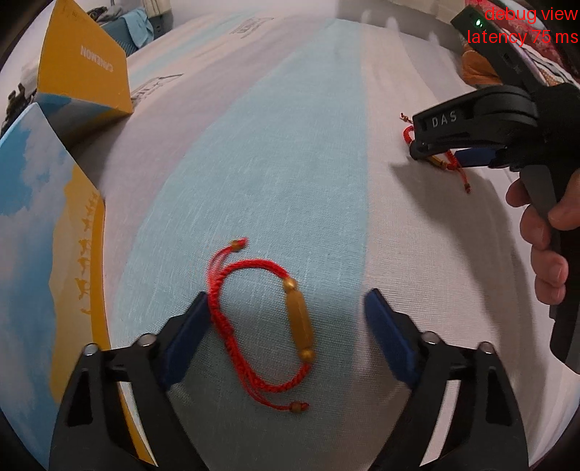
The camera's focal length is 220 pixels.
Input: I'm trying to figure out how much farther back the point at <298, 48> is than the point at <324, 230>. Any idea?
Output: 23.1 cm
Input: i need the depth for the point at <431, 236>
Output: 13.2 cm
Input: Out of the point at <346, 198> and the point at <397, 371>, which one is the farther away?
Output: the point at <346, 198>
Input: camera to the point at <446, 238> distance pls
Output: 13.1 cm
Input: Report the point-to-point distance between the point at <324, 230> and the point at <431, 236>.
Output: 7.8 cm
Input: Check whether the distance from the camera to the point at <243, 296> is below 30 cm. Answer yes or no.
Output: yes
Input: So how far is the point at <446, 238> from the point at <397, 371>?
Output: 10.8 cm
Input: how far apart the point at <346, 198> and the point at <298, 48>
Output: 45.6 cm
